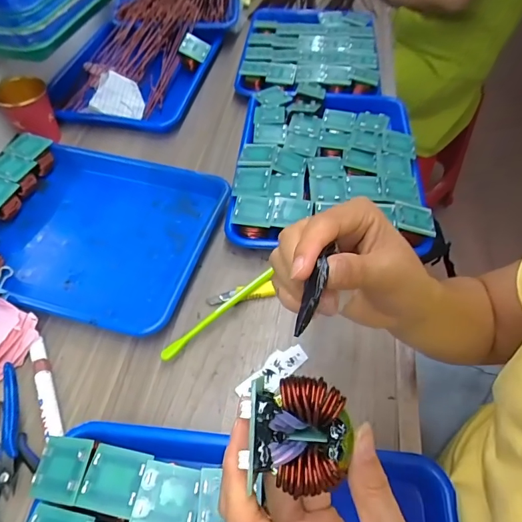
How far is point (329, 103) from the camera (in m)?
0.548
